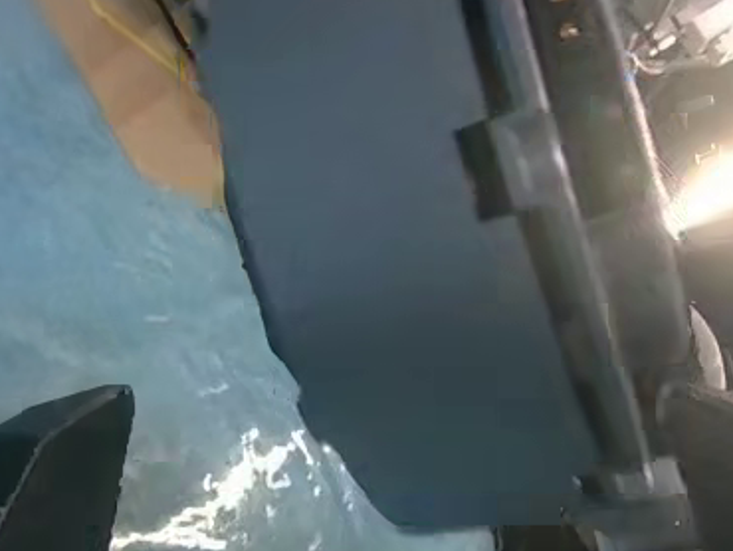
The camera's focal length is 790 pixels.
What is the true 3D distance from the spot at <343, 260> to the spot at <64, 40>? Answer in cm. Reply in plain English.
The straight-line distance between the spot at <343, 260> and the spot at <64, 40> is 38.8 centimeters.
Which sits in front relative to the camera, the spot at <446, 110> or the spot at <64, 40>? Reply in plain English.
For the spot at <446, 110> versus the spot at <64, 40>, closer to the camera is the spot at <446, 110>.
How far are the spot at <226, 411> and the spot at <446, 110> from each other? Answer in cm. Reply in plain English.
Straight-line distance, the spot at <226, 411> to the spot at <446, 110>: 24.2 centimeters.
What distance separates the spot at <343, 260> from the camera? Answer in cm. Reply in plain English.
The camera's distance to the spot at <343, 260> comes out to 9.0 centimeters.
Find which of the spot at <10, 454> and the spot at <226, 411> lies farther from the camera. Reply in plain English.
Of the spot at <10, 454> and the spot at <226, 411>, the one sitting further away is the spot at <226, 411>.
Judging from the image, how far is the spot at <694, 464> from the spot at <58, 474>? Answer in cm. Reply in plain English.
The segment joining the spot at <694, 464> and the spot at <58, 474> has a length of 7.6 centimeters.
Of the spot at <694, 464> and the spot at <58, 474>, which has the smaller depth? Reply in plain English.
Comparing the spot at <694, 464> and the spot at <58, 474>, the smaller distance from the camera belongs to the spot at <58, 474>.
